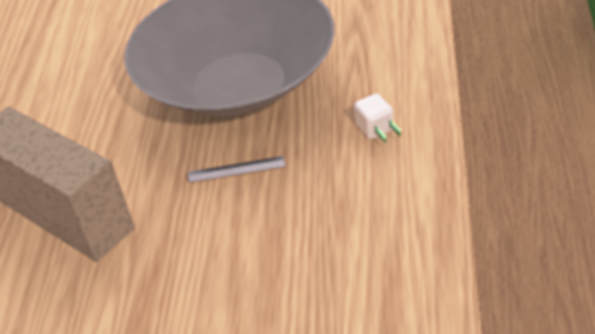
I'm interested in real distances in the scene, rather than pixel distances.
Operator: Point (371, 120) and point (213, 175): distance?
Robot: About 0.127 m.
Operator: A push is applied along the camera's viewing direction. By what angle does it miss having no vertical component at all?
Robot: About 44°.
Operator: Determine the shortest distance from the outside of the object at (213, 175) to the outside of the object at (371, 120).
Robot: About 0.065 m.
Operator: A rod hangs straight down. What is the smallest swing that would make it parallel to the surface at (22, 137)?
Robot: About 90°.
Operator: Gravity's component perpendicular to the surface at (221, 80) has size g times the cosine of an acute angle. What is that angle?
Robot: About 0°.
